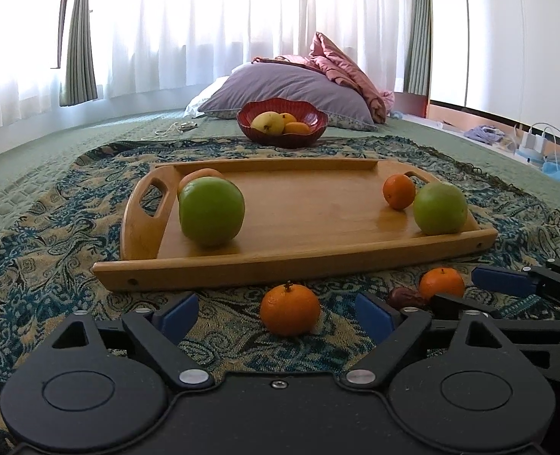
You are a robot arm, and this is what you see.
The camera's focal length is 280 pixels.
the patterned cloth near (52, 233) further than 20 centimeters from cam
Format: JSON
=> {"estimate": true}
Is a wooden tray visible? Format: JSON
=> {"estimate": true}
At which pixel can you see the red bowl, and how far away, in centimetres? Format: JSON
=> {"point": [284, 140], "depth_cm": 58.3}
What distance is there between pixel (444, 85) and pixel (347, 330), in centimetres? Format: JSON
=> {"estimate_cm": 179.2}
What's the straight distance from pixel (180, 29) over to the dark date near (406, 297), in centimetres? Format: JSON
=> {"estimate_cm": 178.3}
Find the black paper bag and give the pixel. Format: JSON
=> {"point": null}
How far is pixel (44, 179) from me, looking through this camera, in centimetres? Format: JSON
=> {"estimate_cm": 43.3}
